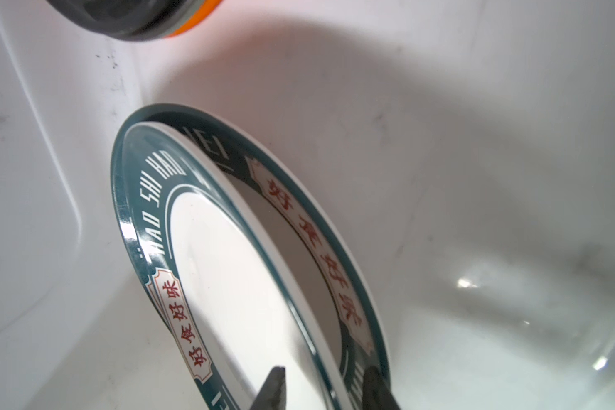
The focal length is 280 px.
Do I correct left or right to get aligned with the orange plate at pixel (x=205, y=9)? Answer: left
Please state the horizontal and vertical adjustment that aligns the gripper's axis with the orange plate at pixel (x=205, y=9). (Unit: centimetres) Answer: 3.0 to the left / 10.1 up
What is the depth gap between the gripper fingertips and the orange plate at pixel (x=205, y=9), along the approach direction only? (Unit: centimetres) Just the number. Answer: 2.8
